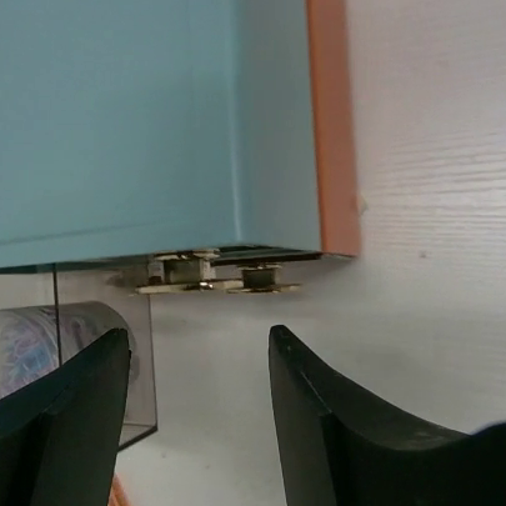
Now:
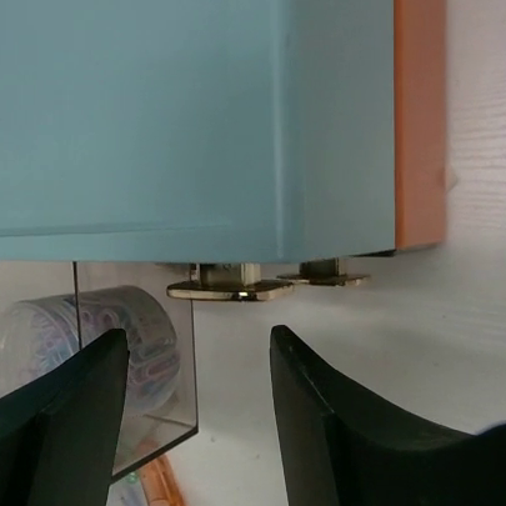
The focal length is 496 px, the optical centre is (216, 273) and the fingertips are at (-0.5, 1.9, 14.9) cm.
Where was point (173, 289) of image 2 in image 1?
[141, 287]
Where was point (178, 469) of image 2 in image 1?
[129, 489]
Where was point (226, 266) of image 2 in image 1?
[187, 261]
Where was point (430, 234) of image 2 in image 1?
[348, 246]
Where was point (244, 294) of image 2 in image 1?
[204, 284]
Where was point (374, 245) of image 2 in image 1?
[305, 245]
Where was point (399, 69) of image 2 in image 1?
[318, 110]
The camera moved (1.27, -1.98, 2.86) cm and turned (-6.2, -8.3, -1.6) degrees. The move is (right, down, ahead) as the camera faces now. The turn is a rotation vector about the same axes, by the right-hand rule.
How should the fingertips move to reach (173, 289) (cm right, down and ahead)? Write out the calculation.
Match in image 1: (141, 287)
Lens distortion: small
With the camera's turn undone = (141, 287) rotated by (6.2, 8.3, 1.6) degrees = (214, 232)
Disparity in y = 232 - 289 = -57 px
Pixels from centre = 232 - 273 = -41 px
Depth = (focal length · move down - pixels from centre · move ahead) / disparity = (496 · (-1.98) - (-41) · 2.86) / (-57) = (-982.08 - (-117.26)) / (-57) = -864.82 / (-57) = 15.2 cm
Right of the camera = (x - centre x) · depth / focal length = (173 - 216) · 15.2 / 496 = -1.3 cm
Down from the camera = (y - centre y) · depth / focal length = (289 - 273) · 15.2 / 496 = 0.5 cm
From the fingertips = (right, down, depth) - fingertips = (-1.3, 0.5, 15.2) - (-0.5, 1.9, 14.9) = (-0.8, -1.4, 0.3) cm
Between the fingers? maybe
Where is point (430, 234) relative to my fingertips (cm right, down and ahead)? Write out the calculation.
Match in image 1: (348, 246)
Lens distortion: small
With the camera's turn undone = (348, 246) rotated by (6.2, 8.3, 1.6) degrees = (432, 194)
Disparity in y = 194 - 234 = -40 px
Pixels from centre = 194 - 273 = -79 px
Depth = (focal length · move down - pixels from centre · move ahead) / disparity = (496 · (-1.98) - (-79) · 2.86) / (-40) = (-982.08 - (-225.94)) / (-40) = -756.14 / (-40) = 18.9 cm
Right of the camera = (x - centre x) · depth / focal length = (430 - 216) · 18.9 / 496 = 8.2 cm
Down from the camera = (y - centre y) · depth / focal length = (234 - 273) · 18.9 / 496 = -1.5 cm
From the fingertips = (right, down, depth) - fingertips = (8.2, -1.5, 18.9) - (-0.5, 1.9, 14.9) = (8.7, -3.4, 4.0) cm
Between the fingers? no
